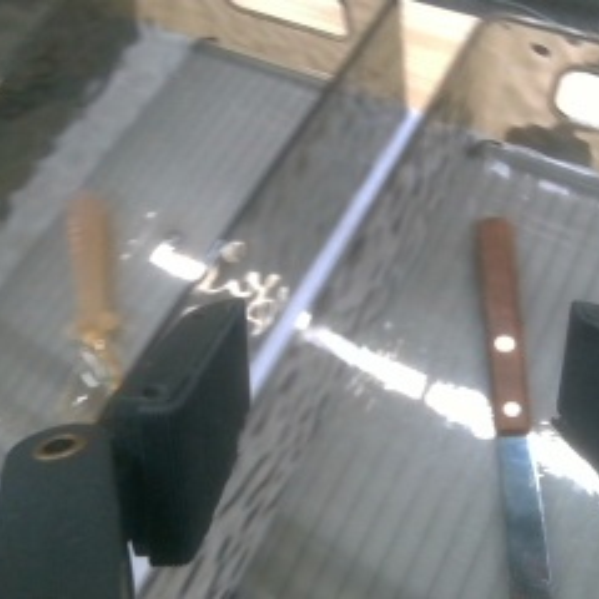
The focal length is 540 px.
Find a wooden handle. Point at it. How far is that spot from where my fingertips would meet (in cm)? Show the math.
Where the fingertips would meet: at (399, 331), depth ≈ 11.2 cm
Wooden handle: at (497, 273), depth ≈ 24.8 cm
Forward = object depth − fingertip depth = 24.8 − 11.2 = 13.6 cm
Right of the fingertips ≈ 5.6 cm
Down from the fingertips ≈ -1.8 cm
Distance = √(forward² + right² + down²) = √(13.6² + 5.6² + (-1.8)²) = 14.8 cm
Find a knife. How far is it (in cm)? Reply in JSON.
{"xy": [495, 235], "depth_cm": 25.5}
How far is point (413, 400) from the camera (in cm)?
23.8
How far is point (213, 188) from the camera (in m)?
0.296
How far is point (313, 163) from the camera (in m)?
0.226
